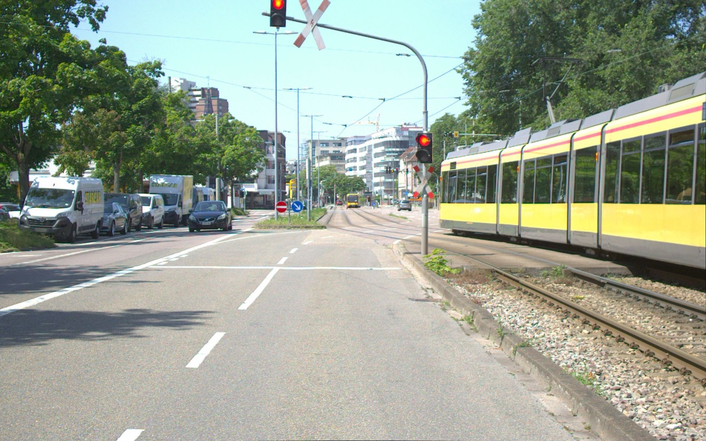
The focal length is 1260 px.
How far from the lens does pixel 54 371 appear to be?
432 inches

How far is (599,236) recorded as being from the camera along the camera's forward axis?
2826 cm

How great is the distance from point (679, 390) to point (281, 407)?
342 cm

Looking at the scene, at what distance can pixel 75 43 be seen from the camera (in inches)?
1956

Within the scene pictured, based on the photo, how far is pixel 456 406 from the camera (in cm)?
929

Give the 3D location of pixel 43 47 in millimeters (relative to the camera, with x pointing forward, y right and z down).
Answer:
(51509, -12562, -6858)

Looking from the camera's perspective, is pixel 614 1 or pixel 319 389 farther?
pixel 614 1

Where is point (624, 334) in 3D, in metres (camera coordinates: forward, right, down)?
(14.09, 3.06, 1.32)

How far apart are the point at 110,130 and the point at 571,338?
5260cm

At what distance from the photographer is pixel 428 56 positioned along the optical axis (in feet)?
101

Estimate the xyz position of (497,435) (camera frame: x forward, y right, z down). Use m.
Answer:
(8.34, 0.97, 1.44)

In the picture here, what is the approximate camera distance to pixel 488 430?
8.42 meters

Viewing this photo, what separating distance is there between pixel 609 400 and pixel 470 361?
9.65 ft

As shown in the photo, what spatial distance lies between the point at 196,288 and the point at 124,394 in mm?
11271

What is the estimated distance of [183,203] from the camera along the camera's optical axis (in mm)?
75319

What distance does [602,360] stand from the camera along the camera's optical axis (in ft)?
39.7

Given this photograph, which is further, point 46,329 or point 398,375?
point 46,329

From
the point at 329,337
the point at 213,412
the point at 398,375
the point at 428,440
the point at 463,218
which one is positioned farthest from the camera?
the point at 463,218

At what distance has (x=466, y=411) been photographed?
30.4ft

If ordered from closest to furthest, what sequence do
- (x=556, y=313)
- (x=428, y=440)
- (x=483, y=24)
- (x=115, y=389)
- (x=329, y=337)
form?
(x=428, y=440), (x=115, y=389), (x=329, y=337), (x=556, y=313), (x=483, y=24)

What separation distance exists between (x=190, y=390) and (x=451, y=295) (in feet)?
36.0

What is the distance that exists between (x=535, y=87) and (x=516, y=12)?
5.96 meters

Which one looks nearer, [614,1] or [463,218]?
[463,218]
